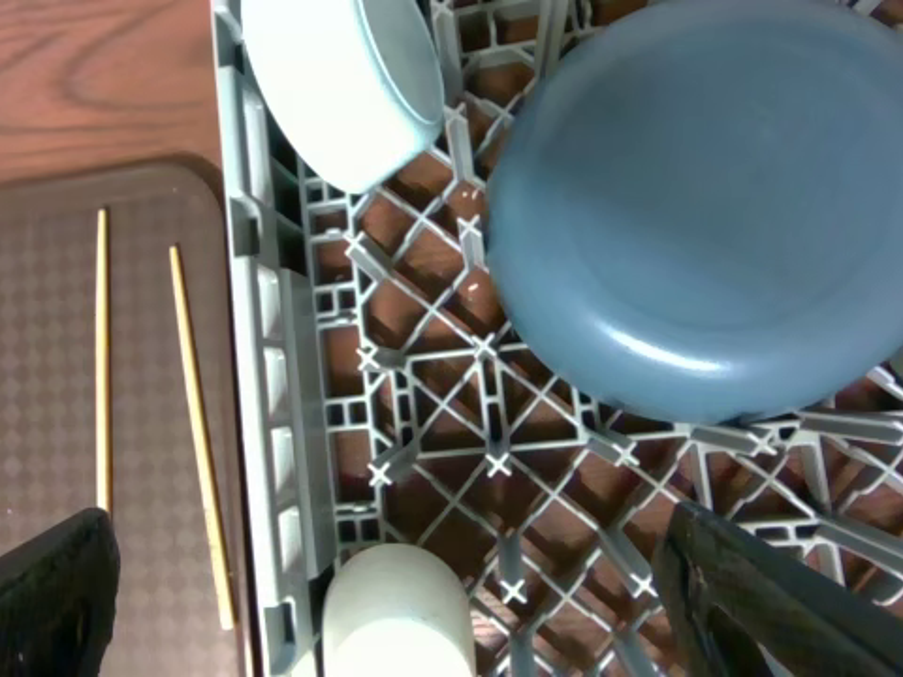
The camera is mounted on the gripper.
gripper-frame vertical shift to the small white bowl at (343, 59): 71 millimetres up
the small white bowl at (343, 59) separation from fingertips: 216 millimetres
